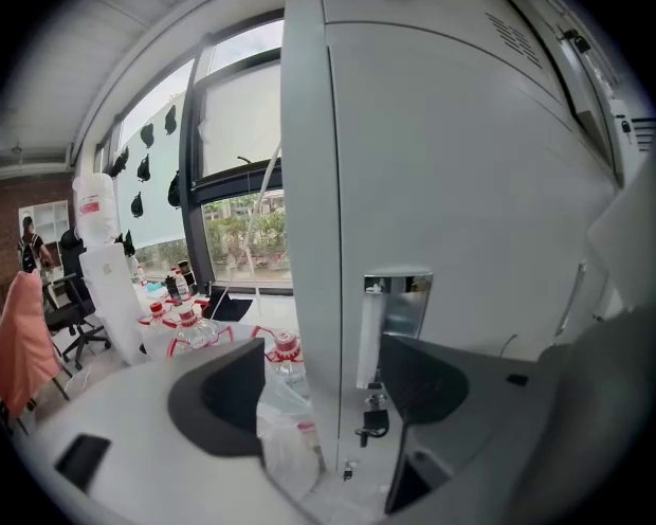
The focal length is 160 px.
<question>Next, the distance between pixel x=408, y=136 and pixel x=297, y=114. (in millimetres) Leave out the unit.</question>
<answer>63</answer>
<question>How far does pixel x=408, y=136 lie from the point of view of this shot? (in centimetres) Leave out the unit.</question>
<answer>6.7</answer>
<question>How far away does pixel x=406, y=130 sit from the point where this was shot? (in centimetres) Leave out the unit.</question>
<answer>6.6</answer>
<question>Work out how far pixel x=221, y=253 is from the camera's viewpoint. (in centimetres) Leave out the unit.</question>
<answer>100.0</answer>
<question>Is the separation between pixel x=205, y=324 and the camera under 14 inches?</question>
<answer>No</answer>
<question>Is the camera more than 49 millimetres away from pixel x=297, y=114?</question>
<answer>Yes</answer>
